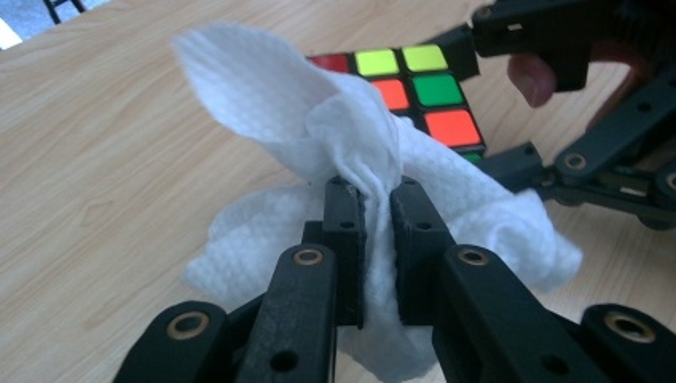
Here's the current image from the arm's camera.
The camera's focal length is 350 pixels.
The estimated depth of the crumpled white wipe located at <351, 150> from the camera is 9 centimeters.
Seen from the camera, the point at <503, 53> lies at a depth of 15 centimeters.
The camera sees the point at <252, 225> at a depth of 12 centimeters.
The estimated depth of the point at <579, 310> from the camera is 19 centimeters.
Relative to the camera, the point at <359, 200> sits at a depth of 9 centimeters.
